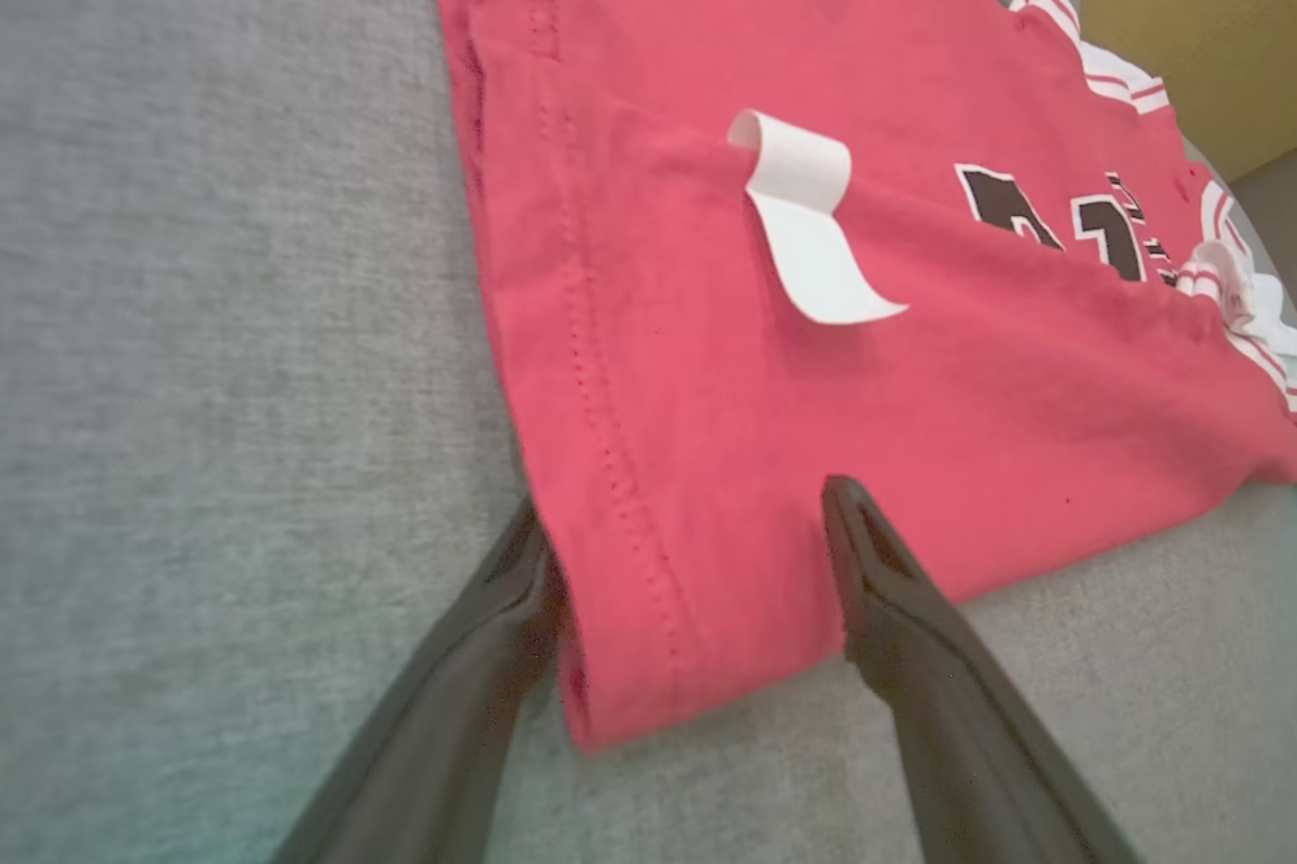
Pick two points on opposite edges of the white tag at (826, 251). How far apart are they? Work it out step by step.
Physical size ≈ 4.5 cm
Edges: (778, 120), (853, 323)
Apparent size = √((853 - 778)² + (323 - 120)²) = 216 px
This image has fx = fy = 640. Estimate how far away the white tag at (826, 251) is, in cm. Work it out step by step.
Depth = focal length × physical size / apparent size = 640 × 4.5 / 216 = 13.3 cm
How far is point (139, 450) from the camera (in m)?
0.073
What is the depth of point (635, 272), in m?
0.110
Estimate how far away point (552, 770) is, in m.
0.088
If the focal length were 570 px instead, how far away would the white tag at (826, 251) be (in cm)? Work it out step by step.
Depth = focal length × physical size / apparent size = 570 × 4.5 / 216 = 11.9 cm
